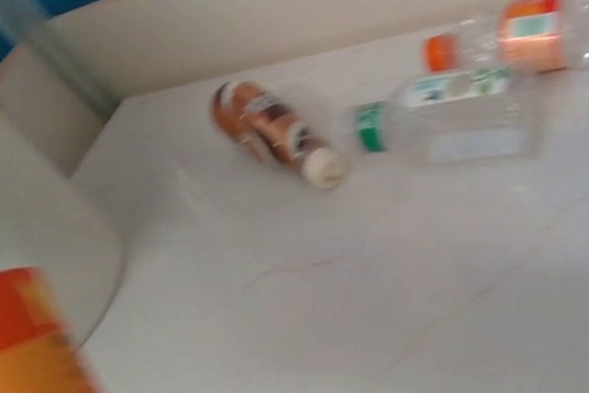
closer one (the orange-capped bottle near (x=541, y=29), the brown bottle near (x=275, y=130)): The orange-capped bottle.
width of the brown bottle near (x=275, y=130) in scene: 5.4 centimeters.
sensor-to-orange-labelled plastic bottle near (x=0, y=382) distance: 16.5 centimeters.
